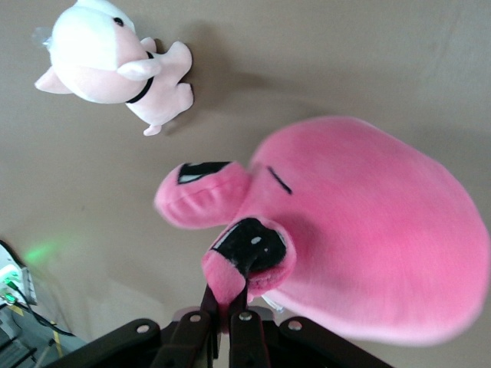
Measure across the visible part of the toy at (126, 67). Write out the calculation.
Real span ≈ 18.4 cm
Opposite edges: (51, 35), (193, 96)
Apparent span = √((193 - 51)² + (96 - 35)²) = 155 px
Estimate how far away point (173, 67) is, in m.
0.41
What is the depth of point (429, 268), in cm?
19.6
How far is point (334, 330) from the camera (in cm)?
25.1
